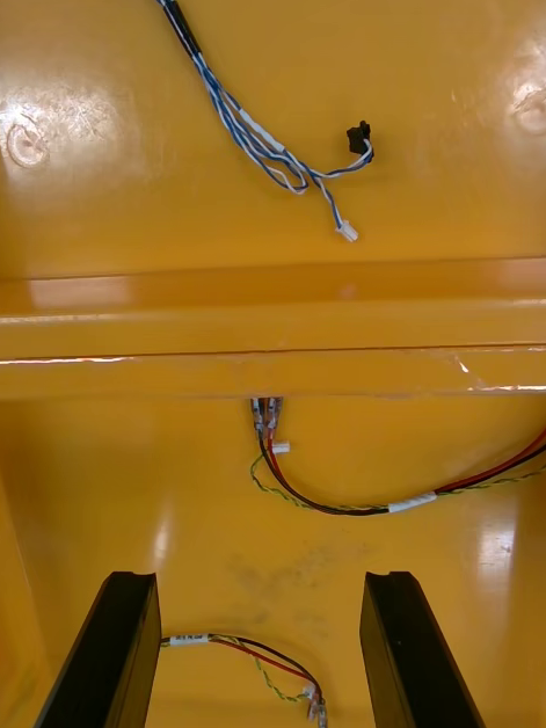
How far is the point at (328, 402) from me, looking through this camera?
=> 217 mm.
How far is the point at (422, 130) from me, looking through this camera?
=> 179 mm.
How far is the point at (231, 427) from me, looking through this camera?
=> 224 mm.
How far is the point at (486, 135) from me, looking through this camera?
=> 179 mm.
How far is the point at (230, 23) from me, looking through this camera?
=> 171 mm.
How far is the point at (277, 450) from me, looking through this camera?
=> 221 mm.
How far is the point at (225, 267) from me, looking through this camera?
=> 199 mm.
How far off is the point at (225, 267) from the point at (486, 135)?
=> 116 mm.
